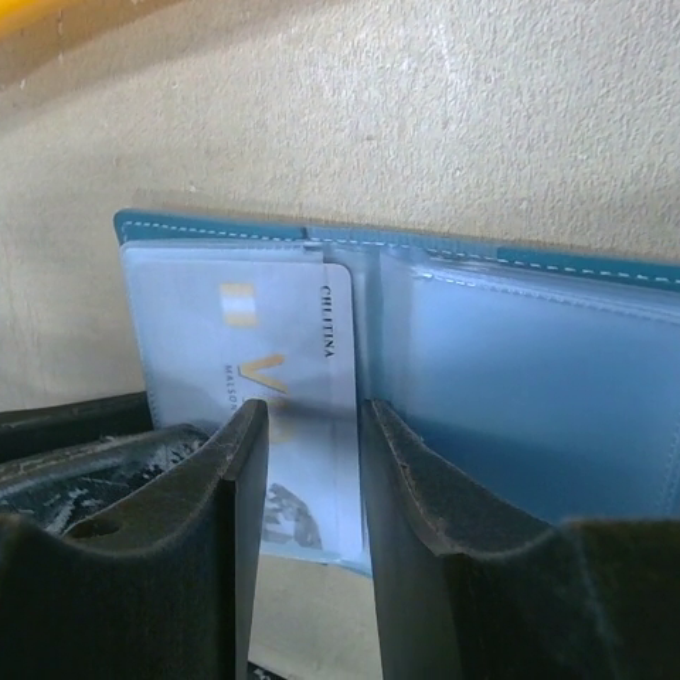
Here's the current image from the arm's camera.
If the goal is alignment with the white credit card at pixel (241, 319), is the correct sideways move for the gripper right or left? left
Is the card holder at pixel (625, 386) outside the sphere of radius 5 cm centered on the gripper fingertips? Yes.
